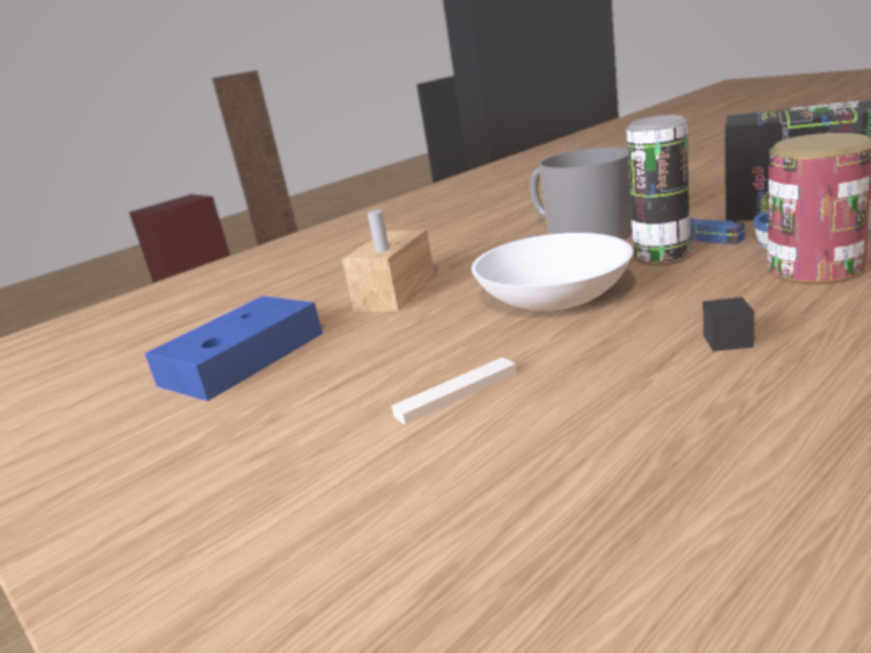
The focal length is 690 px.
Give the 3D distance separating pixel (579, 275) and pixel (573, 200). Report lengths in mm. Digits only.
111

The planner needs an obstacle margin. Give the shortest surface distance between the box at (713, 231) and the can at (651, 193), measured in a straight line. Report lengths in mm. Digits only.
28

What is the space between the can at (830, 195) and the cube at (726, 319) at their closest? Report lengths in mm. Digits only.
101

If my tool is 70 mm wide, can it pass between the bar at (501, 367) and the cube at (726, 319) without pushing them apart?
yes

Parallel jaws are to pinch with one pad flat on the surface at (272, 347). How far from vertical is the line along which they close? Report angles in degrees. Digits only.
90

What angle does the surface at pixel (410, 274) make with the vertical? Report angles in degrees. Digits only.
0

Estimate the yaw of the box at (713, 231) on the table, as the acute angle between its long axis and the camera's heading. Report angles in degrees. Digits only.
40

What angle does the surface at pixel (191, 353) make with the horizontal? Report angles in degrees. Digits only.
0

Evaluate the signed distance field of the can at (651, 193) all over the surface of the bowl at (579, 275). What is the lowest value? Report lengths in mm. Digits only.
34

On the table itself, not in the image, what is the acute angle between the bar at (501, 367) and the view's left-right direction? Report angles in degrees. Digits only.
31

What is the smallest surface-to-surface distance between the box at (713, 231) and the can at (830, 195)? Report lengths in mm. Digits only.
61

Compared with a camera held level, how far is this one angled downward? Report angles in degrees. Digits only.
23

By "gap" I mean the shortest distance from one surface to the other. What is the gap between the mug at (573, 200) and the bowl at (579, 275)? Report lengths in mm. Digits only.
65

